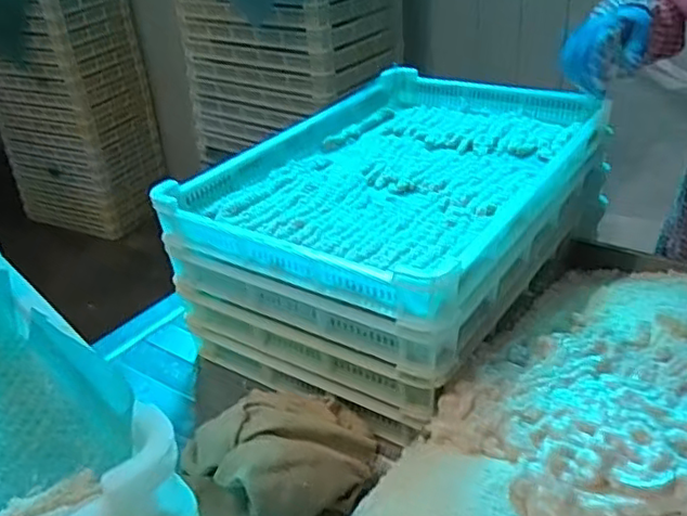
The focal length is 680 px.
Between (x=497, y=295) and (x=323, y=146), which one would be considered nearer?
(x=497, y=295)

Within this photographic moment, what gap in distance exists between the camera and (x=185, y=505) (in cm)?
40.5

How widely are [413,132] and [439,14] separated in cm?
113.1

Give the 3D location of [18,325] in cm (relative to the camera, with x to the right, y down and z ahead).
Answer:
(-26.0, 5.4, 54.1)

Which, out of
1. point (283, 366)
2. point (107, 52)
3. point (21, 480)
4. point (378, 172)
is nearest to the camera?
point (21, 480)

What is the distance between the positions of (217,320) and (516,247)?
381mm

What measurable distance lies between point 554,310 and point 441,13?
1.45 m

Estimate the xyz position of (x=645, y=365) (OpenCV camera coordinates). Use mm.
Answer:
(294, 105, 658)

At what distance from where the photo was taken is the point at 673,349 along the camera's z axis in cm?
67.2

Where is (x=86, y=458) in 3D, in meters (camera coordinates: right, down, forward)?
(-0.165, 0.128, 0.434)

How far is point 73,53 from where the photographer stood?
8.357 ft

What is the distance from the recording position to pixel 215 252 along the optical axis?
79.9 centimetres

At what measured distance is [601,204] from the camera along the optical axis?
1.06 m

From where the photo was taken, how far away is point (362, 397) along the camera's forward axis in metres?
0.76

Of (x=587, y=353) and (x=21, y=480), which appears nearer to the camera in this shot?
(x=21, y=480)

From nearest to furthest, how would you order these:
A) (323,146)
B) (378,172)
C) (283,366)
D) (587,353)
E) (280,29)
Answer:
(587,353)
(283,366)
(378,172)
(323,146)
(280,29)

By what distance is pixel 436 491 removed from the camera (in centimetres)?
56.5

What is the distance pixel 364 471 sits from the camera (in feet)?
2.21

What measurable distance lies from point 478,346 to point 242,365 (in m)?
0.32

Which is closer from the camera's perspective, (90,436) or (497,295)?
(90,436)

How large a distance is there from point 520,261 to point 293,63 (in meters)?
1.25

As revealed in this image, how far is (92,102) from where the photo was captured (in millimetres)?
2664

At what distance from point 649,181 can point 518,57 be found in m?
0.53
